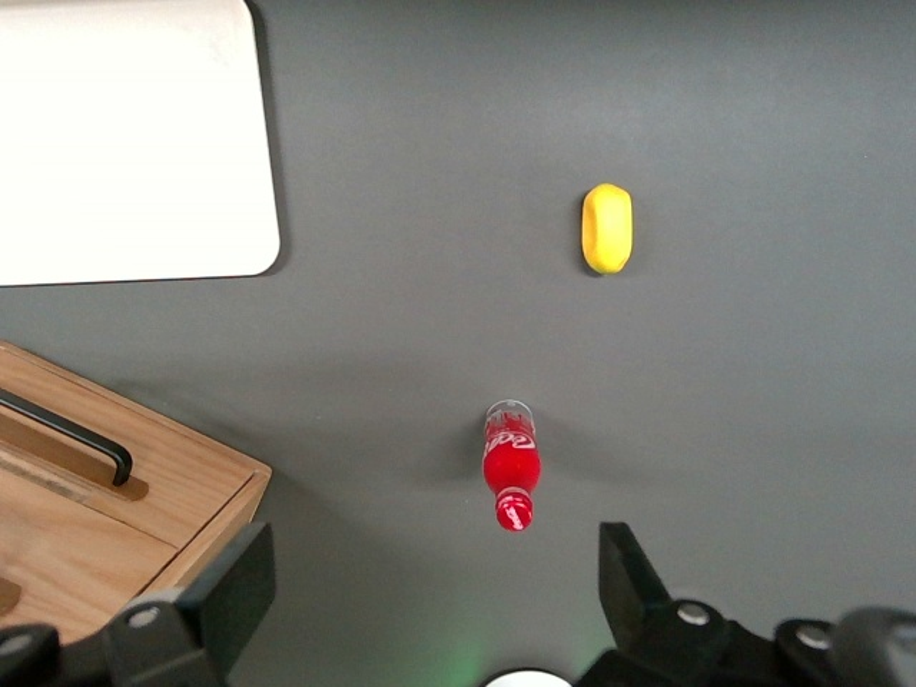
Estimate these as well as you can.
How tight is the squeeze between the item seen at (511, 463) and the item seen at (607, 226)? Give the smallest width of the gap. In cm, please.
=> 15.3 centimeters.
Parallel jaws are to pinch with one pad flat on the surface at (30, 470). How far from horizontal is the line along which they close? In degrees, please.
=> 6°.
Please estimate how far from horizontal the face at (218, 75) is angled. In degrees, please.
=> 0°.
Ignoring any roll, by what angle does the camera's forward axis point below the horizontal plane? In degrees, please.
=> 76°.
